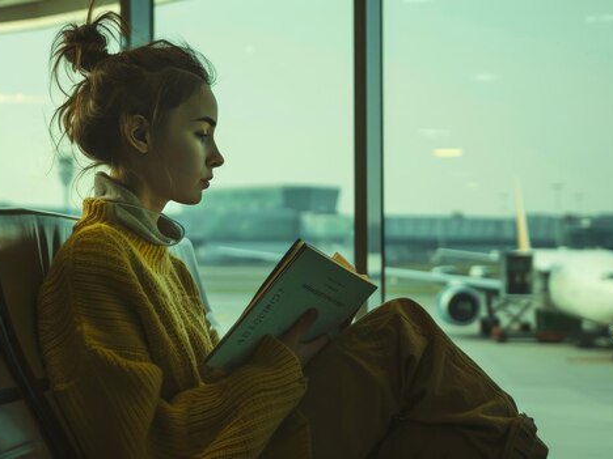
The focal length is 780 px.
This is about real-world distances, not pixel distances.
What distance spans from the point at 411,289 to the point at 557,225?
5811 millimetres

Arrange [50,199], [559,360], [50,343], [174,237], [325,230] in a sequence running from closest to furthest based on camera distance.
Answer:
[50,343] → [174,237] → [50,199] → [559,360] → [325,230]

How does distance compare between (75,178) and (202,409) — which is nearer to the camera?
(202,409)

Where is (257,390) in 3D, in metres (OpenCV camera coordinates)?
(-0.07, 0.23, 1.11)

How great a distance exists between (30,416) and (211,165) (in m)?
0.51

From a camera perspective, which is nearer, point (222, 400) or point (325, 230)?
point (222, 400)

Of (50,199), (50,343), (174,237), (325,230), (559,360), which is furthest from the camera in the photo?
(325,230)

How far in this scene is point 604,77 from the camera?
14.0 m

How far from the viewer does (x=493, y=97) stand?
12.8 m

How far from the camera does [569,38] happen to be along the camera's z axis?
447 inches

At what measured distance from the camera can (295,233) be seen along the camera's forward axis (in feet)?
53.1

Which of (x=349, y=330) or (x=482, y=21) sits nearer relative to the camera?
(x=349, y=330)

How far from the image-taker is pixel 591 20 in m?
12.0

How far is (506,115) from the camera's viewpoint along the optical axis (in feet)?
44.3

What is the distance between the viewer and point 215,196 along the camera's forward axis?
17.6 metres

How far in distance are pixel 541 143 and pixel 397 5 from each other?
9623mm

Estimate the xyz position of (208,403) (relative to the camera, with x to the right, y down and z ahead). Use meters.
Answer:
(-0.14, 0.25, 1.12)

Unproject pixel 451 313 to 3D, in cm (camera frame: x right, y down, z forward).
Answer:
(160, 93, 869)

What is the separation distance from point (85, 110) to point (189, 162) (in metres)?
0.20

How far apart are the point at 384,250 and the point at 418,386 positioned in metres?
1.40

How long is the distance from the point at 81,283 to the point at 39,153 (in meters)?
0.66

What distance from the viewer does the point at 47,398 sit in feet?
3.72

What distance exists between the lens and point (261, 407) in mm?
1094
